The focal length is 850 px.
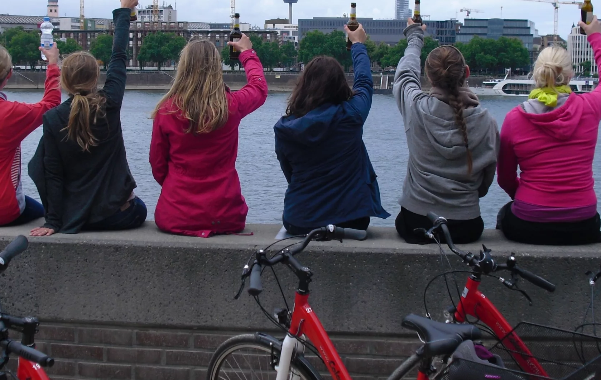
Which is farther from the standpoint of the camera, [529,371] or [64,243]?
[64,243]

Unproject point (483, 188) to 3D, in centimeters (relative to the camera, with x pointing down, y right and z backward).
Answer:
(-1, 90, -428)

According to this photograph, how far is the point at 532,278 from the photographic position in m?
2.99

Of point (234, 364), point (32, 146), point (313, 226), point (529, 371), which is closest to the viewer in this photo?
point (529, 371)

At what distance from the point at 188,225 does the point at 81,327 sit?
2.35 ft

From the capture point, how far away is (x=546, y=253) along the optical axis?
401cm

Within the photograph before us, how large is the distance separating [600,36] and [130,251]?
8.98ft

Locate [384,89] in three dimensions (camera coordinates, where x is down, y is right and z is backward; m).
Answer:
(-8.46, 7.09, -71.99)

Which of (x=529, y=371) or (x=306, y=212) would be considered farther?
(x=306, y=212)

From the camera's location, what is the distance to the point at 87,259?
4.05 meters

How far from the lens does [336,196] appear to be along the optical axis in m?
4.28

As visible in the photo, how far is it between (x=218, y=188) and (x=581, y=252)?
1.76 meters

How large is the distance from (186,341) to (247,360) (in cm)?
67

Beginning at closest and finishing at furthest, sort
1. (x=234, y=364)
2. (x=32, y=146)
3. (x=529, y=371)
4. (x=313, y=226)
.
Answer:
(x=529, y=371)
(x=234, y=364)
(x=313, y=226)
(x=32, y=146)

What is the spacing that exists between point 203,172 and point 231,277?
0.62 metres

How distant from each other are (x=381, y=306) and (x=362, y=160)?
779 mm

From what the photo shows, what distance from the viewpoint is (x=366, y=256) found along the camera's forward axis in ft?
13.1

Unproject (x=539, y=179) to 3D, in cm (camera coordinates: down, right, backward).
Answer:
(-5, 116, -420)

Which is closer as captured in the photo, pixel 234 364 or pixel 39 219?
pixel 234 364

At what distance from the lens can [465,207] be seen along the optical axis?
4.15 metres

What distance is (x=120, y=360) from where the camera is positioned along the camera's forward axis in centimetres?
415

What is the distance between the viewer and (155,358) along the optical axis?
4131mm

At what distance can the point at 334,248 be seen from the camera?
4006 millimetres
